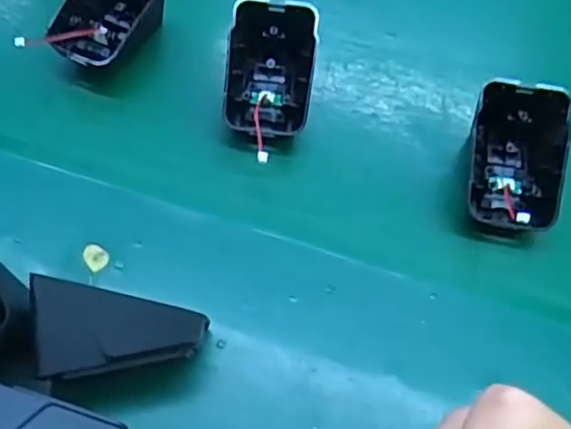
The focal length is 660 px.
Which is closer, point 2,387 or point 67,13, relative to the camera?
point 2,387

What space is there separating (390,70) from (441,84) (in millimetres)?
30

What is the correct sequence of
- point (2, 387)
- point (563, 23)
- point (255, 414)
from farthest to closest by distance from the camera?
point (563, 23)
point (255, 414)
point (2, 387)

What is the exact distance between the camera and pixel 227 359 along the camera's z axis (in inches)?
10.81

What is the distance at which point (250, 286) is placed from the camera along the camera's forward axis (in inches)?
11.69

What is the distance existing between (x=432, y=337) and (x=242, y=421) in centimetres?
8.9

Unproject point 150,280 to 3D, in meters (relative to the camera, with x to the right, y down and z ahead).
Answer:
(-0.060, 0.029, 0.291)

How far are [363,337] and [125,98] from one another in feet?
0.609

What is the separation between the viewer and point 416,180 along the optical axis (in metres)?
0.341

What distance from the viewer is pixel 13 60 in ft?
1.201

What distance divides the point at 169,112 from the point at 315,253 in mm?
117

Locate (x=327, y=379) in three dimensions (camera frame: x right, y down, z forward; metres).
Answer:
(0.018, 0.069, 0.275)

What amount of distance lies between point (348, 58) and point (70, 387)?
0.778 ft

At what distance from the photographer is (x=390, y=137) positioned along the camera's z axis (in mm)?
355

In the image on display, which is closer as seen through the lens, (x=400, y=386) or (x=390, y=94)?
(x=400, y=386)

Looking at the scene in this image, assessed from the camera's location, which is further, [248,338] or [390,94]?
[390,94]

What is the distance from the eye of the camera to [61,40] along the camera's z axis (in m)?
0.345

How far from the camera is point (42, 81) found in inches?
14.27

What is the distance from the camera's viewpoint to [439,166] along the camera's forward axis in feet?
1.142

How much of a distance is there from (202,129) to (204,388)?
145 millimetres

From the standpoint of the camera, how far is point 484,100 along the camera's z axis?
1.068 feet

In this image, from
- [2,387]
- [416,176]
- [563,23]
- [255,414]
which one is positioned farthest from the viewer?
[563,23]

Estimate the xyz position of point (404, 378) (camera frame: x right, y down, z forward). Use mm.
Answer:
(49, 68, 275)
